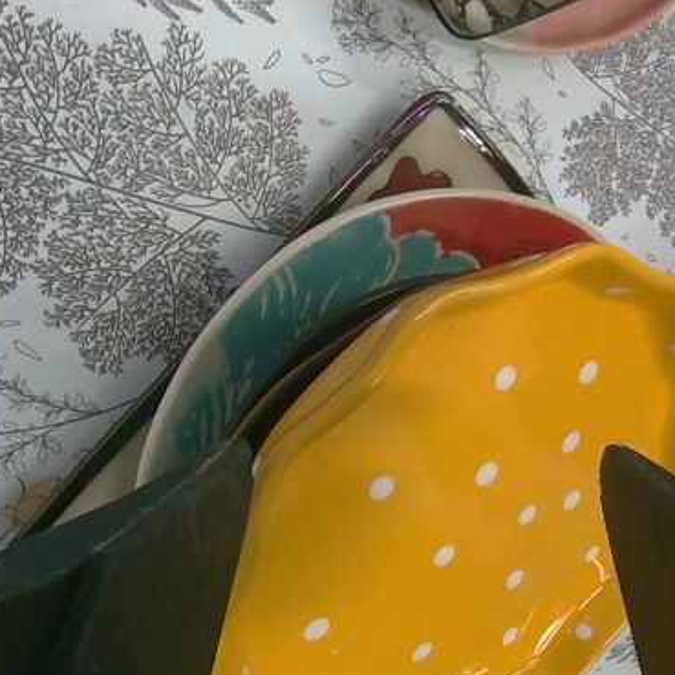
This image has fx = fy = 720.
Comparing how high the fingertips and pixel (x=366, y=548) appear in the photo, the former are higher.
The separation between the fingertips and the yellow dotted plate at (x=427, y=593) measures 94 mm.
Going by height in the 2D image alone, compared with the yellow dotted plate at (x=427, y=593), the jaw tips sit higher.
